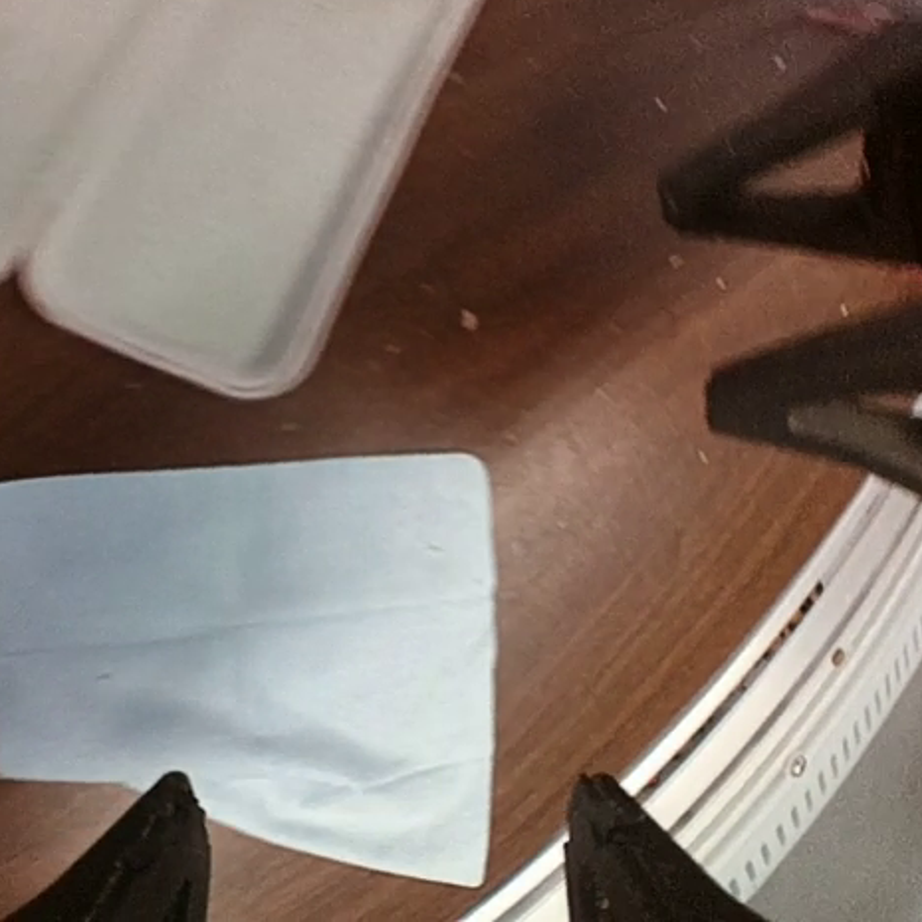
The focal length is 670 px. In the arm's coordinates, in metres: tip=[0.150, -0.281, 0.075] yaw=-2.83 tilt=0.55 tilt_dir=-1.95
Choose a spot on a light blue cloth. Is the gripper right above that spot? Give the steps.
Light blue cloth: pixel (272, 633)
Spot straight below the gripper: (282, 673)
Gap right in the image ≈ -0.003 m
Gap up in the image ≈ 0.010 m
Image right, in the arm's axes = (cos(yaw), sin(yaw)) = (cos(-2.83), sin(-2.83)) = (-0.952, -0.307)
Image up, in the arm's axes = (-sin(yaw), cos(yaw)) = (0.307, -0.952)
Move = gap right × image right + gap up × image up = -0.003 × (-0.952, -0.307) + 0.010 × (0.307, -0.952) = (0.006, -0.009) m
Goal = tip + move = (0.150, -0.281) + (0.006, -0.009) = (0.156, -0.290) m
Length of the move = √(0.006² + (-0.009)²) = 0.011 m
Lined up (within 0.02 m)? 0.011 < 0.02, so yes
